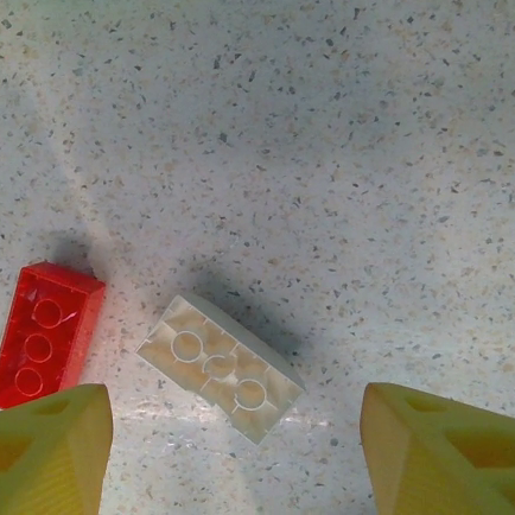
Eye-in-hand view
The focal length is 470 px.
### To guide a person at the camera from the cream lego located at (221, 368) to the red lego located at (45, 334), do I say go right or left?
Left.

### Would pushing the red lego located at (45, 334) to the left, as seen from the camera, move it toward the cream lego located at (221, 368)?
No.

